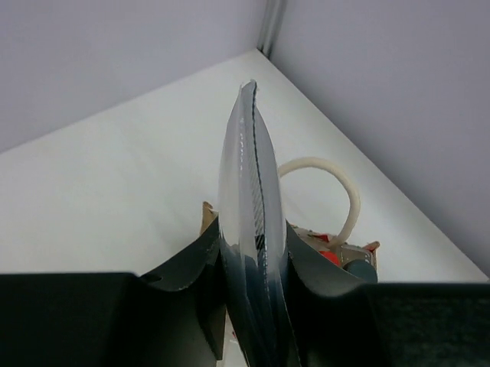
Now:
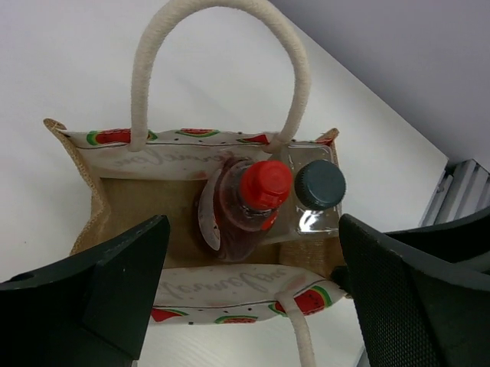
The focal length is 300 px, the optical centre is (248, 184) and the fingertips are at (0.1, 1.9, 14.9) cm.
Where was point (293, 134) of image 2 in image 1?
[346, 239]
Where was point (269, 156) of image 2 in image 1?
[327, 250]
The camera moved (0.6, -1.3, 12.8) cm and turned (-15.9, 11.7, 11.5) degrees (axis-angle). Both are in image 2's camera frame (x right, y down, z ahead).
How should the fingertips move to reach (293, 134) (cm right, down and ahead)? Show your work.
In image 1: (346, 239)
Lens distortion: small
Corrected for the turn = (346, 239) rotated by (15.9, -11.7, -11.5) degrees = (282, 141)
Shift in x = 282 - 293 = -11 px
Pixels from centre = 282 - 248 = 34 px
Depth = (focal length × move right - pixels from centre × move ahead) / shift = (300 × 0.6 - 34 × 12.8) / (-11) = (180 - 435.2) / (-11) = -255.2 / (-11) = 23.2 cm
Right of the camera = (x - centre x) × depth / focal length = (293 - 248) × 23.2 / 300 = 3.5 cm
Down from the camera = (y - centre y) × depth / focal length = (134 - 184) × 23.2 / 300 = -3.9 cm
From the fingertips = (right, down, depth) - fingertips = (3.5, -3.9, 23.2) - (0.1, 1.9, 14.9) = (3.4, -5.8, 8.3) cm
Would closing now pinch that exact spot? no
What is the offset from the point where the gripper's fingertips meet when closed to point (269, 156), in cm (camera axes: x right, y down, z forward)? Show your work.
In image 1: (327, 250)
Lens distortion: small
Corrected for the turn = (327, 250) rotated by (15.9, -11.7, -11.5) degrees = (266, 155)
Shift in x = 266 - 269 = -3 px, too small to triangulate
Estimated depth ≈ 25.3 cm
Right of the camera = (x - centre x) × depth / focal length = (269 - 248) × 25.3 / 300 = 1.8 cm
Down from the camera = (y - centre y) × depth / focal length = (156 - 184) × 25.3 / 300 = -2.4 cm
From the fingertips = (right, down, depth) - fingertips = (1.8, -2.4, 25.3) - (0.1, 1.9, 14.9) = (1.7, -4.3, 10.4) cm
Would closing now pinch that exact spot? no
